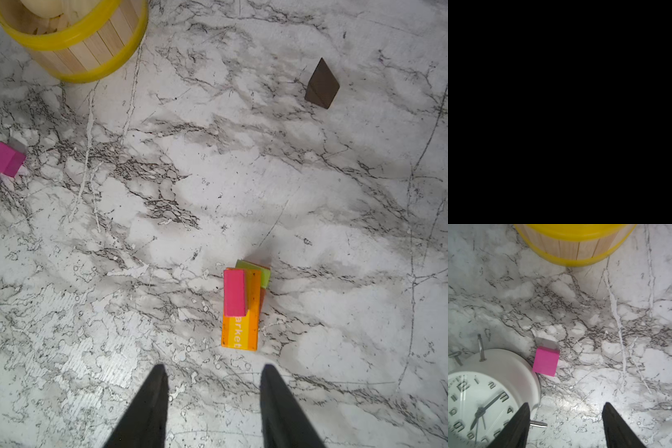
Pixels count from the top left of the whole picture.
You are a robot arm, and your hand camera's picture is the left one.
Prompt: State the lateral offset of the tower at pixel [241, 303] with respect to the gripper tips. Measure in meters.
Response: 0.020 m right, roughly.

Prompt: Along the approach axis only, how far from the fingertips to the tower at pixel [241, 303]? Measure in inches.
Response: 3.3 in more.

